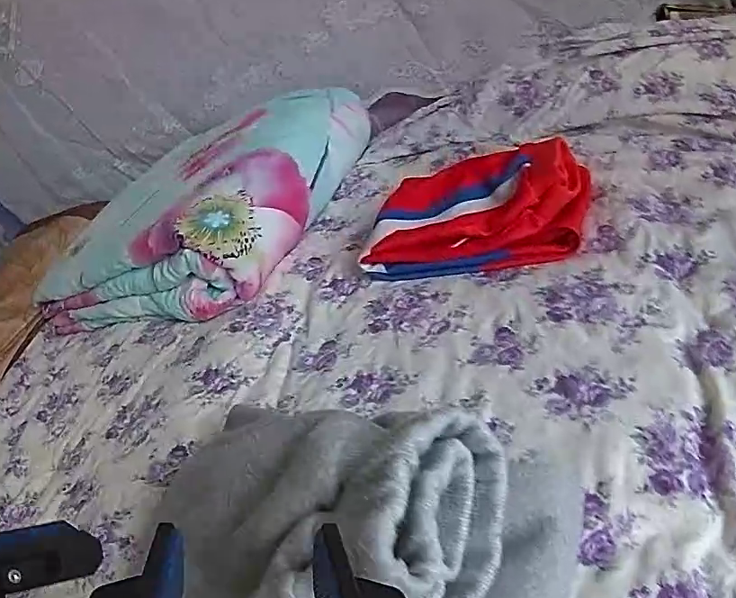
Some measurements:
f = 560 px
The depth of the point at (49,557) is 16.3 cm.
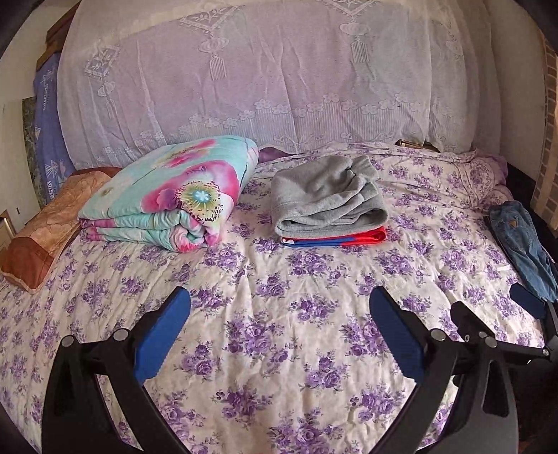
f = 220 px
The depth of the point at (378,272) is 34.6 cm.
